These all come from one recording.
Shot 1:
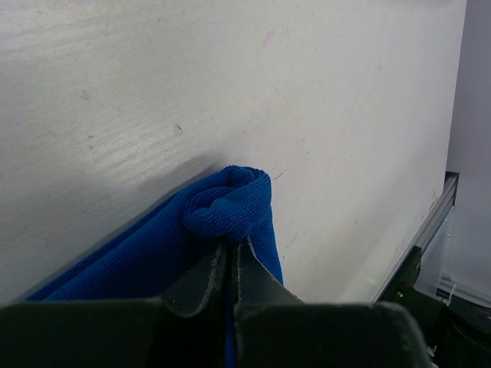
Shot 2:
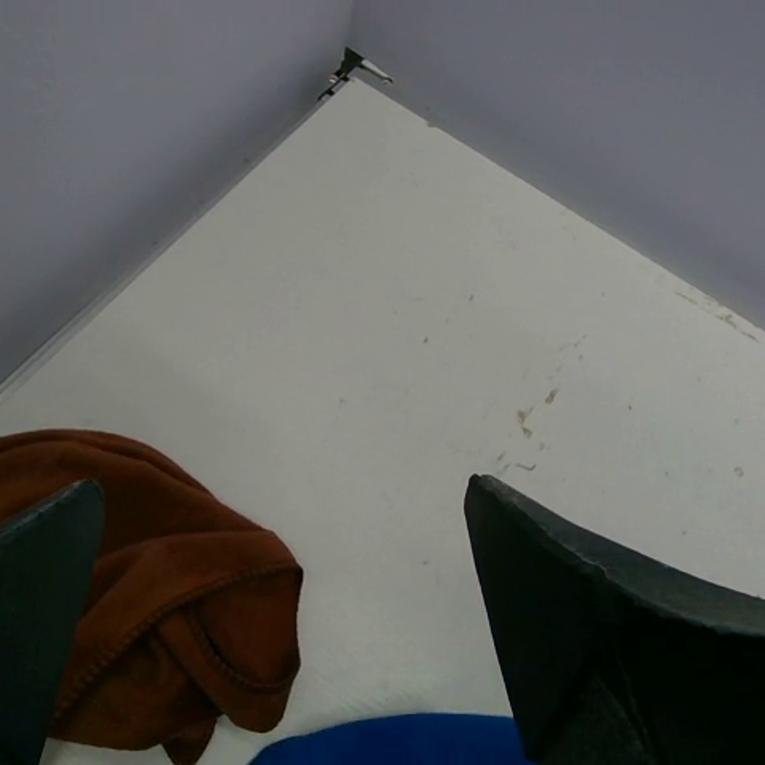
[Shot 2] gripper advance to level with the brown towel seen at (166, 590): 5.4 centimetres
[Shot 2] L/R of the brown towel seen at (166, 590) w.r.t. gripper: left
